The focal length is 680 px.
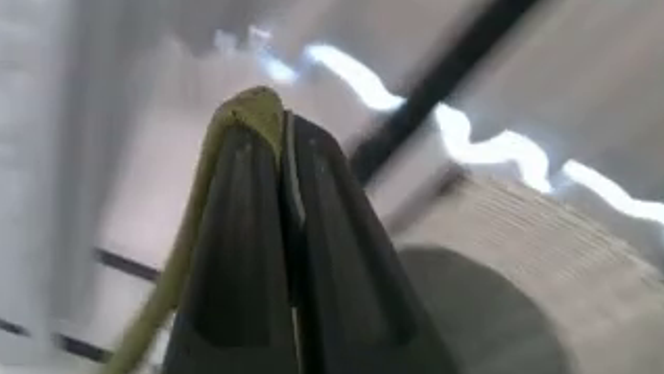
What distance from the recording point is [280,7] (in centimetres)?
131.0

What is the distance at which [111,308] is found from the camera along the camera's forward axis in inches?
37.59

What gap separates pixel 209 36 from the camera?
1.312m

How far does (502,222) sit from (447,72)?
33.9 centimetres

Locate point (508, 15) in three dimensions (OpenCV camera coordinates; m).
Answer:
(0.117, -0.117, 0.481)

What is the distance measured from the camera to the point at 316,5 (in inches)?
50.04

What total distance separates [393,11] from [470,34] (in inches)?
33.43

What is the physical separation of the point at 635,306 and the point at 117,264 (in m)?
0.682

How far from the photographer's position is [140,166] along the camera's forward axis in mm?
1109

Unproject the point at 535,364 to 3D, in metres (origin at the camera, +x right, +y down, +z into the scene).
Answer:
(0.256, 0.227, 0.939)

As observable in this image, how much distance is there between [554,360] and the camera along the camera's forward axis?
0.920 meters

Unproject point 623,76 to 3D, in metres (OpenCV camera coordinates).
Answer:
(0.535, -0.211, 1.363)

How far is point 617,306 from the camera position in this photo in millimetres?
862

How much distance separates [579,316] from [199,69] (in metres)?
0.772

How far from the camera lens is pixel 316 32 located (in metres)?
1.309

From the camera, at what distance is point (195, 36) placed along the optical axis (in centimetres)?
130.1
